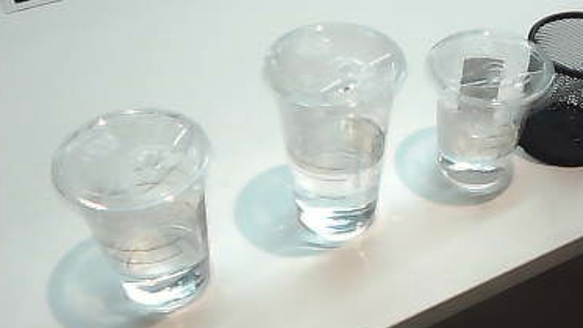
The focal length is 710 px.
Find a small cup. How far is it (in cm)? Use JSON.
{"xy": [130, 169], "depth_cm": 43.7}
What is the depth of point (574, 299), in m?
1.406
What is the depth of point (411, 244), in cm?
55.8
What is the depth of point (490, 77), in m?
0.542
